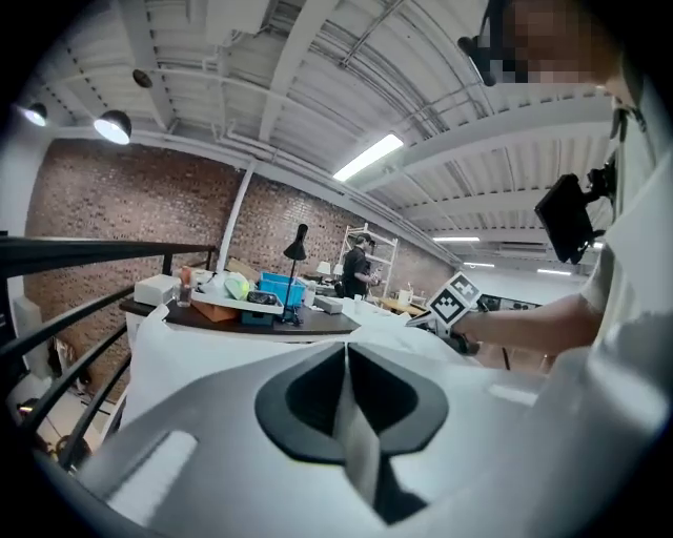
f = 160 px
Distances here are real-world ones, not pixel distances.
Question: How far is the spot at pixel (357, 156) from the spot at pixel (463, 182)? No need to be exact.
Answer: Just about 2.1 m.

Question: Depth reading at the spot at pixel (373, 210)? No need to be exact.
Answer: Approximately 3.7 m.

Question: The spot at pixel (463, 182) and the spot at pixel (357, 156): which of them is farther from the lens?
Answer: The spot at pixel (463, 182), it's more distant.

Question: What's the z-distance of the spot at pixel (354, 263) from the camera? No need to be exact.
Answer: That's 2.1 m.

